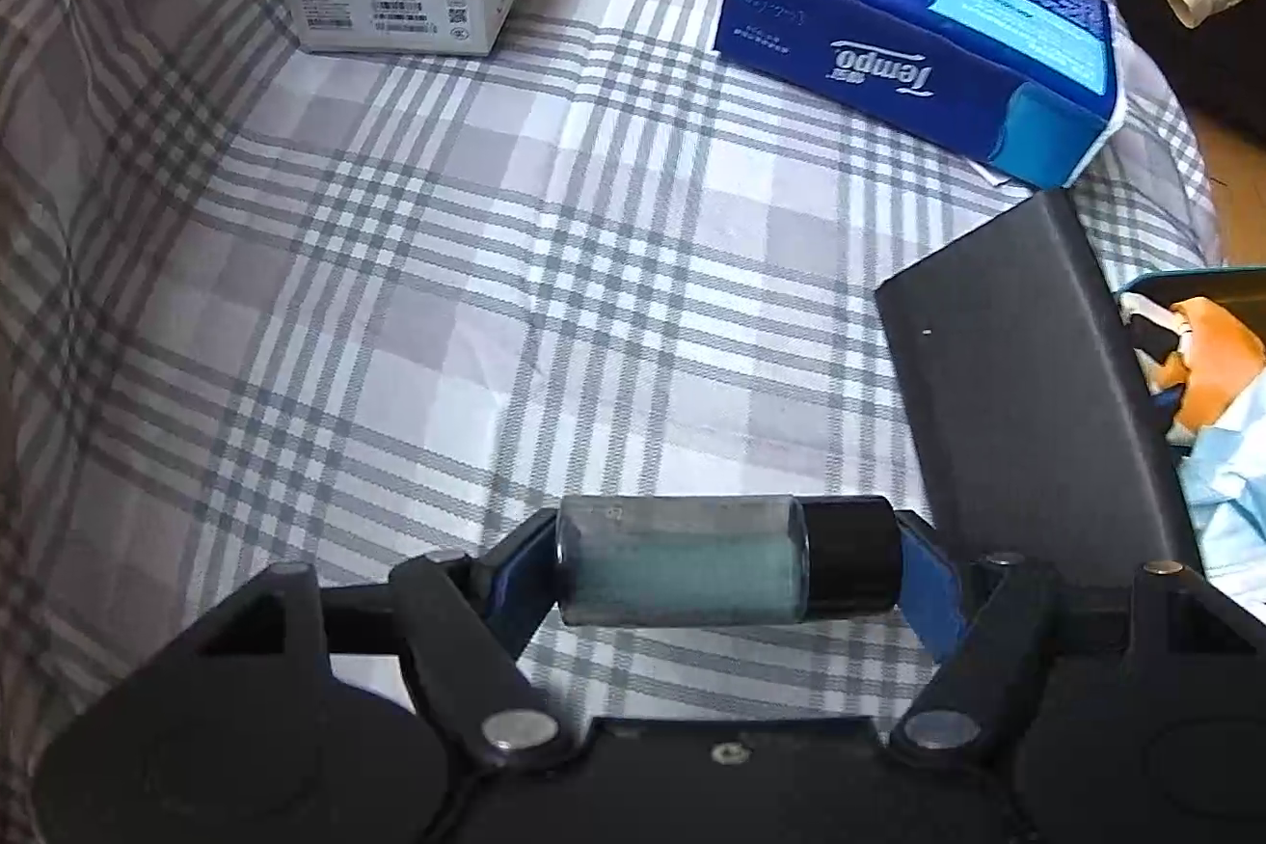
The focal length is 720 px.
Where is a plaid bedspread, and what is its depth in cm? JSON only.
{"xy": [269, 301], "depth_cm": 20.2}
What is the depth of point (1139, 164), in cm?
30.9
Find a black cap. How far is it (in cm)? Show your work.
Position in the image: (852, 549)
Edge pixels: (843, 496), (852, 615)
Apparent size = √((852 - 843)² + (615 - 496)²) = 119 px
Physical size ≈ 2.3 cm
Depth = focal length × physical size / apparent size = 720 × 2.3 / 119 = 13.9 cm
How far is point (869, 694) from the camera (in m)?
0.182
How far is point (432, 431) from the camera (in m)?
0.195
